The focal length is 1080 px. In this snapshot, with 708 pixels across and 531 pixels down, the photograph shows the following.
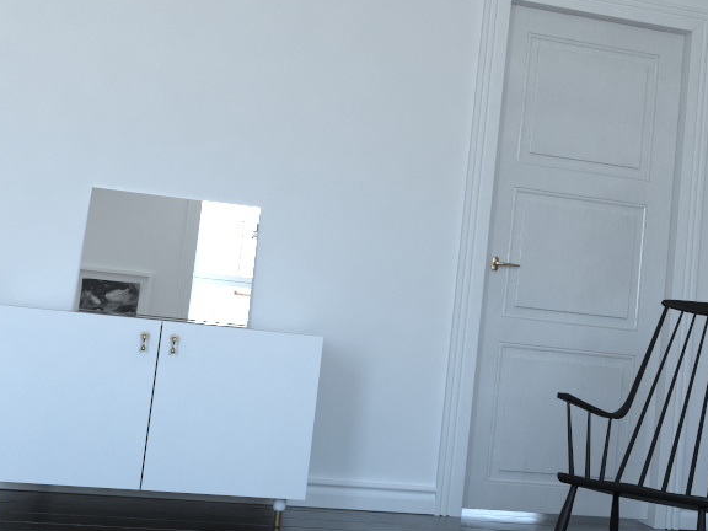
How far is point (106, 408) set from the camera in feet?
13.2

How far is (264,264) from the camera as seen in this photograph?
15.4 ft

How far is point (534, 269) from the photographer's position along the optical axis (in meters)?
4.97

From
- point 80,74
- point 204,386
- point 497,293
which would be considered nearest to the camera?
point 204,386

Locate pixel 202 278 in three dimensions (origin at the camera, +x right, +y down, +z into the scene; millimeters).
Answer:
(-633, 51, 4621)

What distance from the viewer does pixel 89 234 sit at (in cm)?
456

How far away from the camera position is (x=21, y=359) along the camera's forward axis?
3985 mm

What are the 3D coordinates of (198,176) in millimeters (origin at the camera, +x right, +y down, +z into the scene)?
(-659, -383, 4665)

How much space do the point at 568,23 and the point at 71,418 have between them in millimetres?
2830

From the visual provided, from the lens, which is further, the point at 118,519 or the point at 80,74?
the point at 80,74

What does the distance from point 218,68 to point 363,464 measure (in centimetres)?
182

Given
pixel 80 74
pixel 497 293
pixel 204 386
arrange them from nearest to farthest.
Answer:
pixel 204 386
pixel 80 74
pixel 497 293

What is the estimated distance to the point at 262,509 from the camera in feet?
14.9

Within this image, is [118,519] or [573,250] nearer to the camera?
[118,519]

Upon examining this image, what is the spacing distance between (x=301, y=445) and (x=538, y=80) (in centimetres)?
206

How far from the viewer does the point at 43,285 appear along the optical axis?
14.9 ft

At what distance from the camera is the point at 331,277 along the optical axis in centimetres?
475

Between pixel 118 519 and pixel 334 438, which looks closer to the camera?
pixel 118 519

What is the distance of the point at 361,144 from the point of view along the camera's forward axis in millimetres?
4790

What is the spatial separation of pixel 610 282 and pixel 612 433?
702 millimetres

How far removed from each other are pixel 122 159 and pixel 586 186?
6.92ft

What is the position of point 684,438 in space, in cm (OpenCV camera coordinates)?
(153, 80, 498)

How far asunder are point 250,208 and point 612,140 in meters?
1.75
